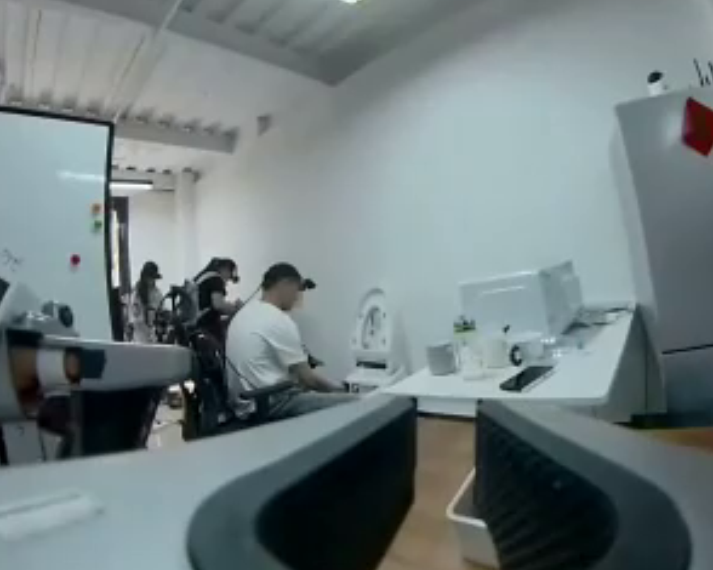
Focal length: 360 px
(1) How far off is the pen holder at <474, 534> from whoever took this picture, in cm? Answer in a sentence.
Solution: From where the picture was taken, the pen holder at <474, 534> is about 35.7 cm away.
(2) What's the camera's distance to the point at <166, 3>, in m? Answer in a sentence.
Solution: Seen from the camera, the point at <166, 3> lies at a depth of 1.878 m.
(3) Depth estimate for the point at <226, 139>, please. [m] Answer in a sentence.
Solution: Measured from the camera, the point at <226, 139> is 4.128 m away.
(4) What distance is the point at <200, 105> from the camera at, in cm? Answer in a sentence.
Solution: The distance between the lens and the point at <200, 105> is 337.3 cm.
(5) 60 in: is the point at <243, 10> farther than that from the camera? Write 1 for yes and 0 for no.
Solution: 1
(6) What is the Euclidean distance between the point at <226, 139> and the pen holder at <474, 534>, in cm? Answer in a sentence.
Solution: The segment joining the point at <226, 139> and the pen holder at <474, 534> has a length of 457.2 cm.
